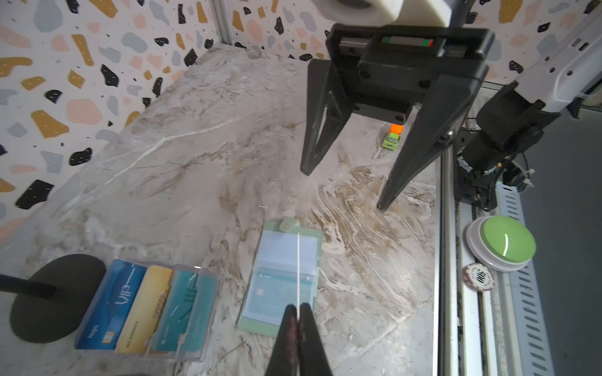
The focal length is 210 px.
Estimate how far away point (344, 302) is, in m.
0.32
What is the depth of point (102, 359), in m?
0.28
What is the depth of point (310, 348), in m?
0.07
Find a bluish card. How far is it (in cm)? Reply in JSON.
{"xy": [124, 276], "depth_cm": 27.2}
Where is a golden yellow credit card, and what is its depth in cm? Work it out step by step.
Position in the image: (139, 329)
Edges: (132, 305), (159, 317)
Size in the image = sqrt((159 - 132)^2 + (317 - 305)^2) = 30 px
Real size ≈ 3.5 cm
Depth = focal length * real size / size in the image = 210 * 3.5 / 30 = 24.5 cm
